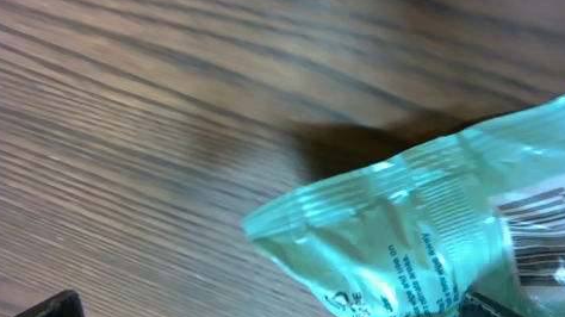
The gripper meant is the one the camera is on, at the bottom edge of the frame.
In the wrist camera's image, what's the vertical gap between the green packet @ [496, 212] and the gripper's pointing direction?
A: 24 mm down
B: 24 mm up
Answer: B
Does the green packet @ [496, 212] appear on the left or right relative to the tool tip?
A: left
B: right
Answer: B
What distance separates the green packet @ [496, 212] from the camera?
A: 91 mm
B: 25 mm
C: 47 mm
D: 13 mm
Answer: A
